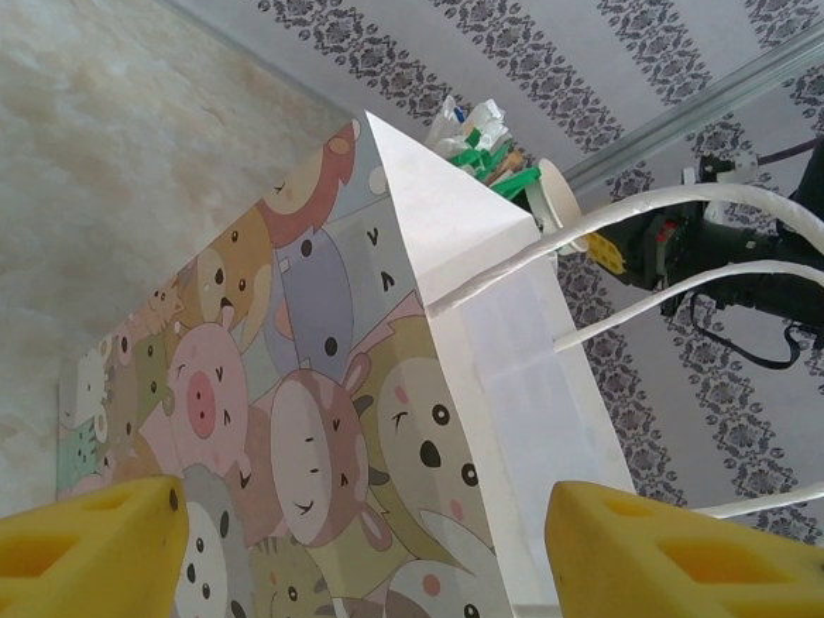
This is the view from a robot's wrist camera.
<question>Distance the end effector must still advance to draw even with the bag @ (367,449)?</question>
<answer>5.7 centimeters more.</answer>
